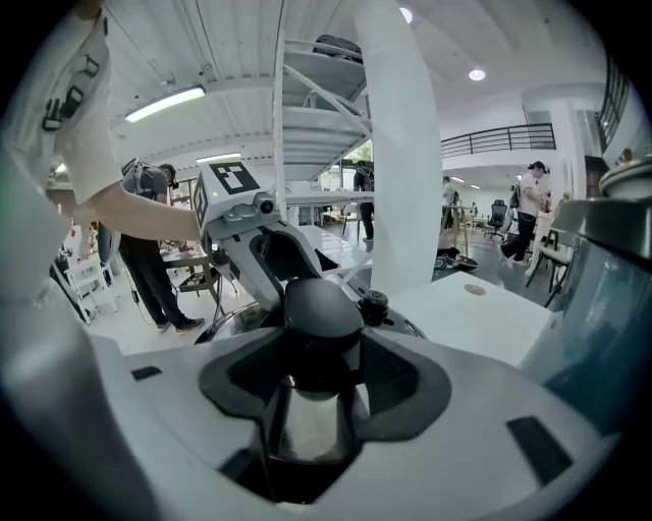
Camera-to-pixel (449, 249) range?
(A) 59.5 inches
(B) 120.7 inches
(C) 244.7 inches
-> (A) 59.5 inches
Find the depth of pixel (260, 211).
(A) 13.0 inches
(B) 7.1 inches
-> (B) 7.1 inches
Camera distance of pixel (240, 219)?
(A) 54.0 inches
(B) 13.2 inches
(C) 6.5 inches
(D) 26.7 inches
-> (C) 6.5 inches
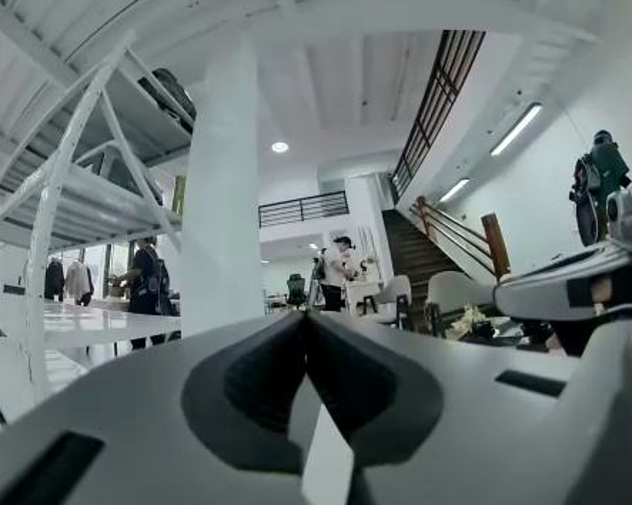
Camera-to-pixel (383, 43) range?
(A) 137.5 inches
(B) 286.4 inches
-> (A) 137.5 inches
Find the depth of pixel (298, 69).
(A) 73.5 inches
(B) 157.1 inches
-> (B) 157.1 inches
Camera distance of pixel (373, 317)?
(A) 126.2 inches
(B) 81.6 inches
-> (B) 81.6 inches
